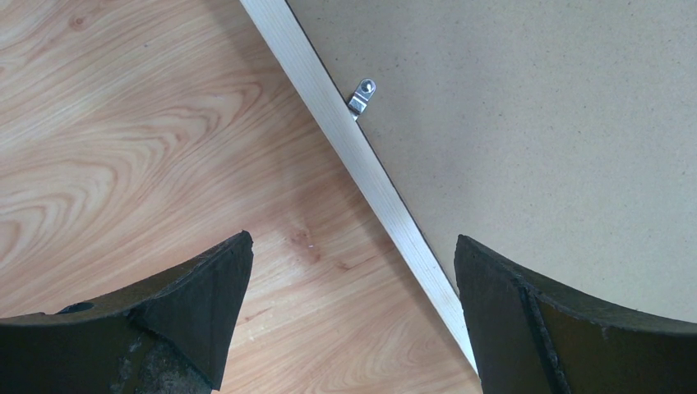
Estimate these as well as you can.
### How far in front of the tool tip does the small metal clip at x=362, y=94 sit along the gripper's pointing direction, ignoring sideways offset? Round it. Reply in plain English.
Something like 10 cm.

